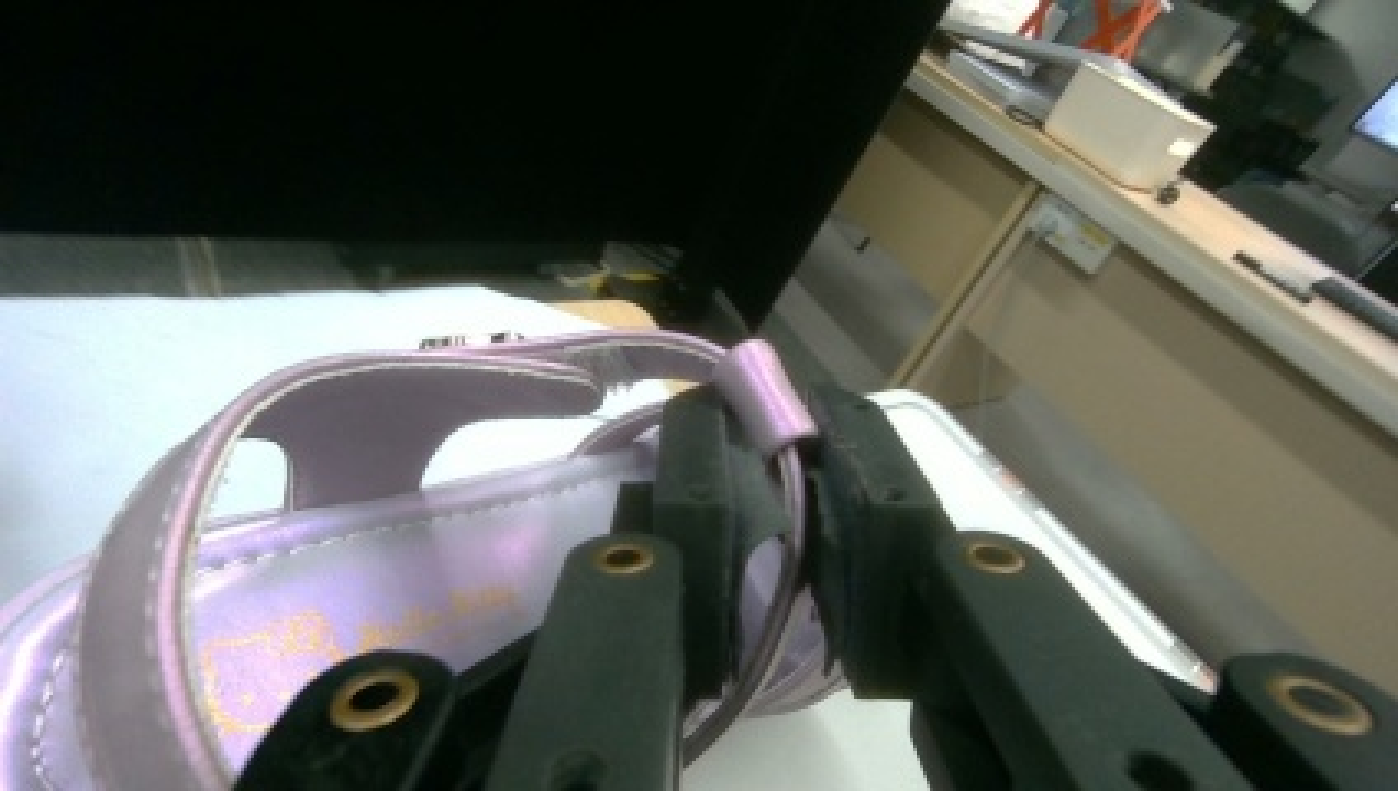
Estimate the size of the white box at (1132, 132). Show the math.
True size ≈ 27.2 cm
Endpoints: (1067, 90), (1183, 165)
Size in pixels = √((1183 - 1067)² + (165 - 90)²) = 138 px
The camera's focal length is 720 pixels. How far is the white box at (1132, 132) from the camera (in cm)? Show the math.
Depth = focal length · true size / size in pixels = 720 · 27.2 / 138 = 141.9 cm
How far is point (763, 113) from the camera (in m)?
1.420
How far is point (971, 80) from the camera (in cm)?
166.7
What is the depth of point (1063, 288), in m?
1.483
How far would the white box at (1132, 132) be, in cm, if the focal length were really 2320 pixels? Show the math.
Depth = focal length · true size / size in pixels = 2320 · 27.2 / 138 = 457.3 cm
